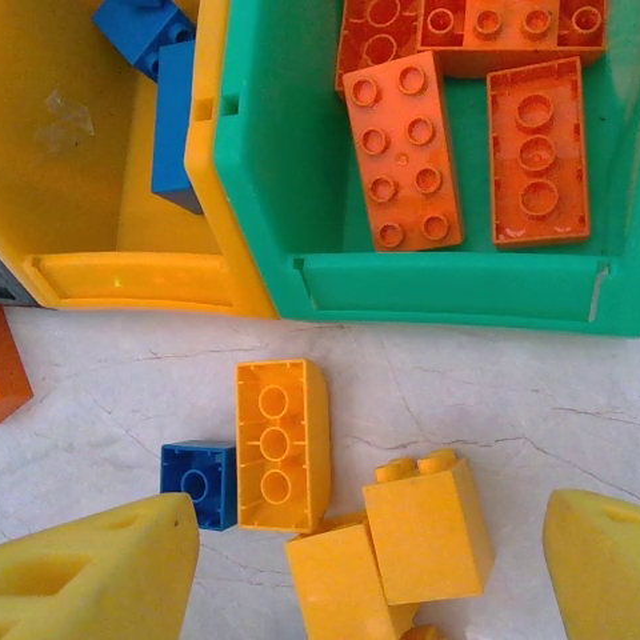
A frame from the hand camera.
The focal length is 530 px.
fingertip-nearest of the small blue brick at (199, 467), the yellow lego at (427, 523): The yellow lego
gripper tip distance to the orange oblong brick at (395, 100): 137 millimeters
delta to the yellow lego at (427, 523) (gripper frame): 20 millimeters to the right; 59 millimeters down; 53 millimeters forward
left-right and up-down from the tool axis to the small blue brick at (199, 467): 68 millimeters to the left; 75 millimeters down
